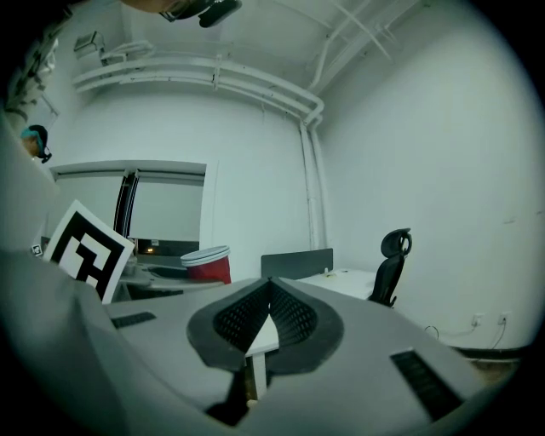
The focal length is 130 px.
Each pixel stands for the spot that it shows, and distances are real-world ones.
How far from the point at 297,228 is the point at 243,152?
3.092 feet

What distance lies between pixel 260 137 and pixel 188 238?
4.127ft

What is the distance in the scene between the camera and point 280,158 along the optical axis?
136.1 centimetres

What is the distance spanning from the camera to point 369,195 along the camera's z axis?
1.105m

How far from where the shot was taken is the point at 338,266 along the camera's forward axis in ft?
4.397

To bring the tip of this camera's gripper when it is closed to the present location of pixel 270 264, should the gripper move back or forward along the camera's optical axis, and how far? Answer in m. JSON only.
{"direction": "forward", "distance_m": 0.875}

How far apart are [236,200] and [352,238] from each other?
123.4cm

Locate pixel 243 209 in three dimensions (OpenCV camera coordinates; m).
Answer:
(-0.234, -0.048, 1.091)

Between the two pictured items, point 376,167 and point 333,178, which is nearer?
point 376,167

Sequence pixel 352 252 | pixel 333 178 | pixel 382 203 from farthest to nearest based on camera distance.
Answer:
pixel 333 178 → pixel 352 252 → pixel 382 203

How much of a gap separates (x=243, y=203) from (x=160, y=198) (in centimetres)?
76.9

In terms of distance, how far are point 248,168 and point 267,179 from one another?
0.218 metres

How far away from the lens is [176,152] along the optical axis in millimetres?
910

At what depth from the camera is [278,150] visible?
1.374 metres

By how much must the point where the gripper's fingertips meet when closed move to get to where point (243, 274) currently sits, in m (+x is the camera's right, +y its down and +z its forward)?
(-0.224, 0.432, 0.886)

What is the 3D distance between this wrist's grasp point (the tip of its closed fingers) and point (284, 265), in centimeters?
99.7

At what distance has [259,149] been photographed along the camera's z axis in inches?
49.81

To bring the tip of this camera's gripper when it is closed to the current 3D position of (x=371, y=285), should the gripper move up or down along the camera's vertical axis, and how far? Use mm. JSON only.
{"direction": "down", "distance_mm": 453}

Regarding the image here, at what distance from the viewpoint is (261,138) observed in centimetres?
130.3

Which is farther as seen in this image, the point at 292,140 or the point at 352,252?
the point at 292,140

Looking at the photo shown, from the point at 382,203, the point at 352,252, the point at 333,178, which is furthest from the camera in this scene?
the point at 333,178

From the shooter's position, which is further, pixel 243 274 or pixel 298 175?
pixel 298 175

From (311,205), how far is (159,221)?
1487 millimetres

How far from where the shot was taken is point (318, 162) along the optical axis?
1.561 metres

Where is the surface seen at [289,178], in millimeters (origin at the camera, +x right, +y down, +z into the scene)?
(203, -404, 1365)

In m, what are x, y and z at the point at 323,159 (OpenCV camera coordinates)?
(0.715, -0.771, 1.629)

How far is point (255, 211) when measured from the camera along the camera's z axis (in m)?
1.133
